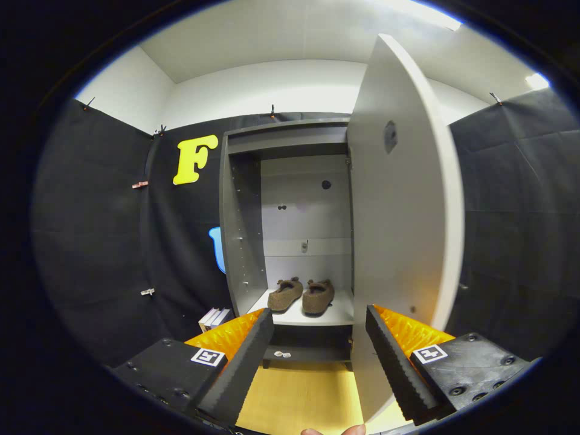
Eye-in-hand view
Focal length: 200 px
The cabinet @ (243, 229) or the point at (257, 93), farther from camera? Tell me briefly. the point at (257, 93)
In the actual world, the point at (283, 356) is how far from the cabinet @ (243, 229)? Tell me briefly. approx 501 millimetres
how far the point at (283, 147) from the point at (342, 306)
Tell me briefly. 576 millimetres
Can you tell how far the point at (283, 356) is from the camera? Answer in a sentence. Its depth is about 502 millimetres.
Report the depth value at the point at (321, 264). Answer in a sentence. That's 731 millimetres.
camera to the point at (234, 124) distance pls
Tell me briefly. 888 millimetres or so.
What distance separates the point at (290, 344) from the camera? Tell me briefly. 569 millimetres or so.
